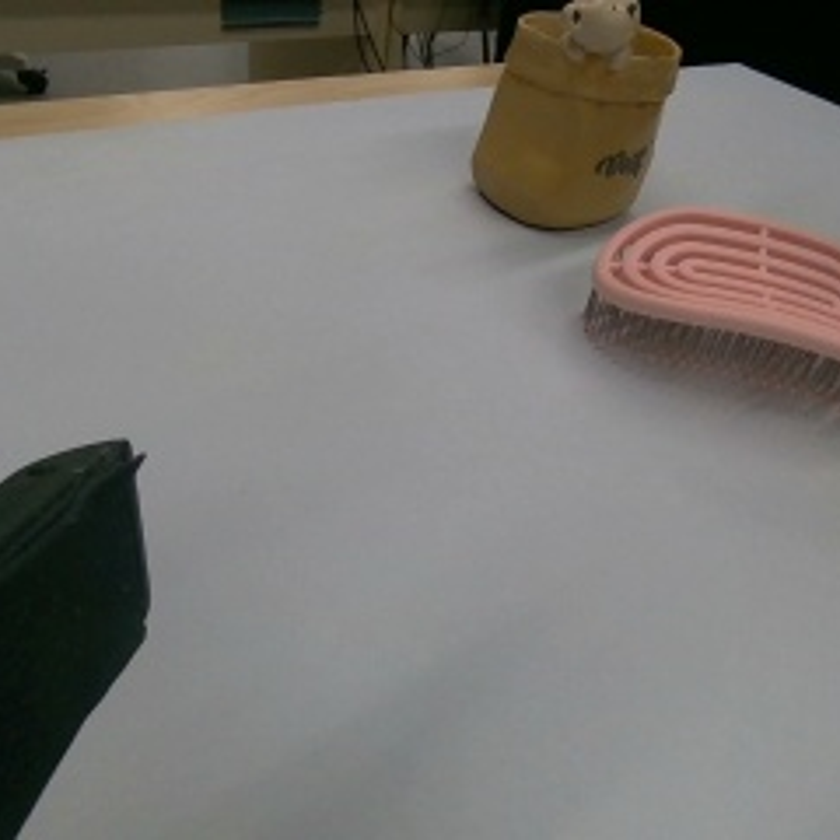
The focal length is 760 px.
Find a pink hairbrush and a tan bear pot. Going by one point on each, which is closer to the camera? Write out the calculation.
Pink hairbrush: at (733, 292), depth ≈ 27.3 cm
Tan bear pot: at (561, 159), depth ≈ 32.8 cm
Comparison: 27.3 < 32.8
Closer: pink hairbrush
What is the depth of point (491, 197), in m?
0.356
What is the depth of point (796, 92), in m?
0.621
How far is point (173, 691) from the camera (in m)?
0.159
